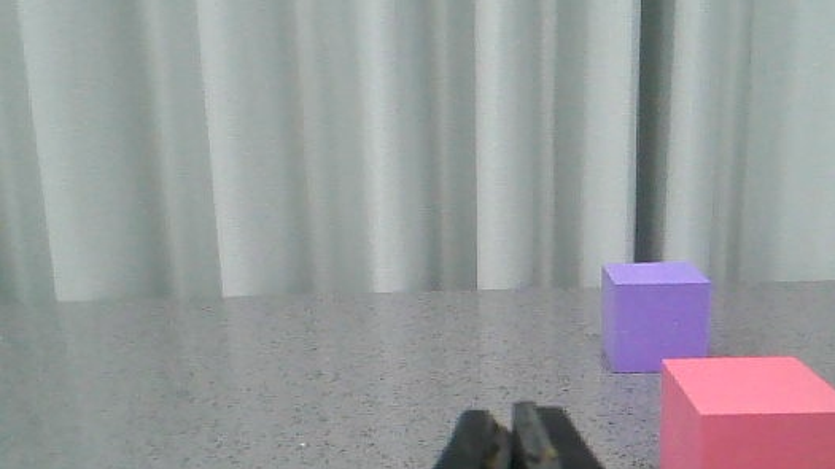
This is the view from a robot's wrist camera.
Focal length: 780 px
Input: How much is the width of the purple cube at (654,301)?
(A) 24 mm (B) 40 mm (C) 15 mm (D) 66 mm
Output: D
